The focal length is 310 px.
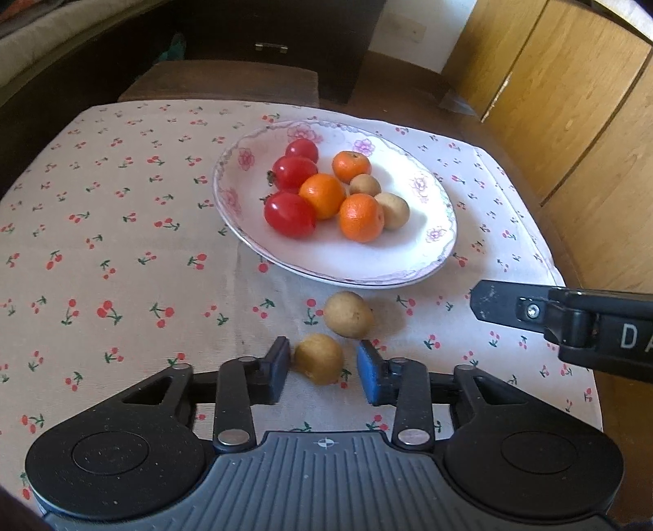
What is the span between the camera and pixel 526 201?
2.332ft

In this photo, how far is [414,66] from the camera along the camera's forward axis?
3.462 feet

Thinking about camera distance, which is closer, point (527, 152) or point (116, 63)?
point (116, 63)

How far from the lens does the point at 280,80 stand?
37.2cm

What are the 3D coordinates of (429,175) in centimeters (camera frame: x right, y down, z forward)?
(9.3, -9.0, 25.2)

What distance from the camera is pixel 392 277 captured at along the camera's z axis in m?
0.189

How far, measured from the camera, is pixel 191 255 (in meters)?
0.190

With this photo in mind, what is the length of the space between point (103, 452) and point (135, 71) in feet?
2.349

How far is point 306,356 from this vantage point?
0.156 m

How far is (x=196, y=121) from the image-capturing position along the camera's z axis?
0.281 meters

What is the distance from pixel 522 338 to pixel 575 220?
58.1 cm

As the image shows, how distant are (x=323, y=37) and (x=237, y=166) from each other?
75.6 centimetres

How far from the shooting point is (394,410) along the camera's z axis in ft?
0.546

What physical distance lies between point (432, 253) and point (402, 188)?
0.281 ft

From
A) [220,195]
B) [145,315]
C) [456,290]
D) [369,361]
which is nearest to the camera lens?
[369,361]

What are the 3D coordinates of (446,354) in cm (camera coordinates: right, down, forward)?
(8.3, 5.3, 19.4)

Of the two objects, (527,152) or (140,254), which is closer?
(140,254)
